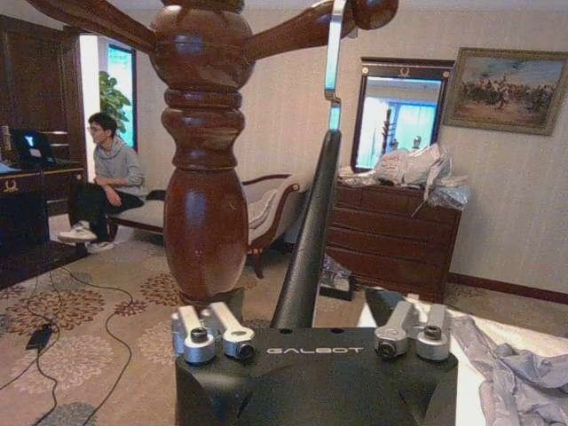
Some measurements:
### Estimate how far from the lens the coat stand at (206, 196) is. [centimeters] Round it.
about 32 cm

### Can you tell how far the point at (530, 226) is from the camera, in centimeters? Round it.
about 299 cm

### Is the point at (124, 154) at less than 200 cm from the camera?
no

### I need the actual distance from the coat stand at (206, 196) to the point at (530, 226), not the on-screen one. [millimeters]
about 3454 mm

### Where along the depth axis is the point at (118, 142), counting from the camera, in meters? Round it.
about 3.09 m

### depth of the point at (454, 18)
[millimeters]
about 2804 mm

